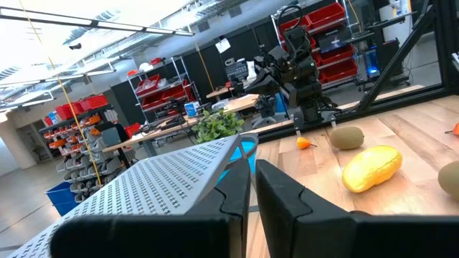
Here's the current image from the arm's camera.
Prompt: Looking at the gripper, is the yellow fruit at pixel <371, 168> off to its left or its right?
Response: Right.

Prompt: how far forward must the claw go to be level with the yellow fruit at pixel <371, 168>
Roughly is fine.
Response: 0.24 m.

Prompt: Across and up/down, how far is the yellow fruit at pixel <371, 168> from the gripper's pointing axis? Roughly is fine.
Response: Right 0.22 m and down 0.13 m.

